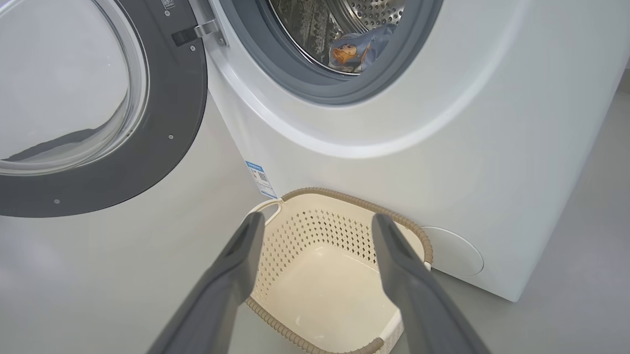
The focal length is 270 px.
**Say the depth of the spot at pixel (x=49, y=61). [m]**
About 0.346m from the camera.

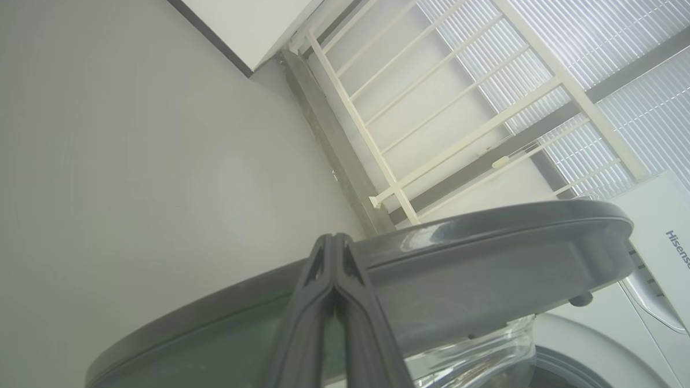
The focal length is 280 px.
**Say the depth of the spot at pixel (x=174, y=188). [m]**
About 0.757m from the camera.

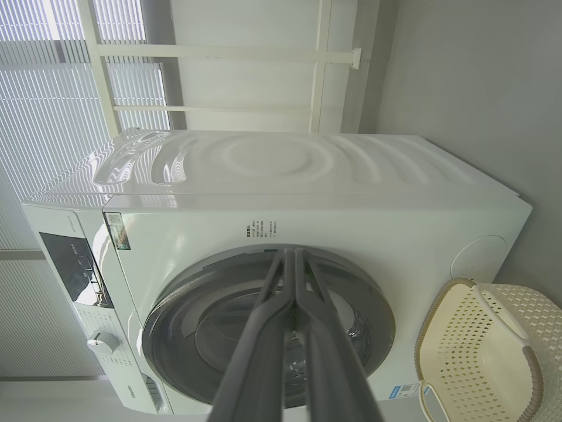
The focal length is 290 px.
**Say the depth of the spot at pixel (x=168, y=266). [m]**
About 0.467m from the camera.

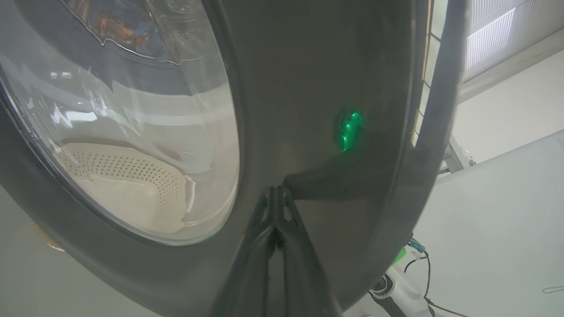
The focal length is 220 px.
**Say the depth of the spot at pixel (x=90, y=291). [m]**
About 0.445m from the camera.

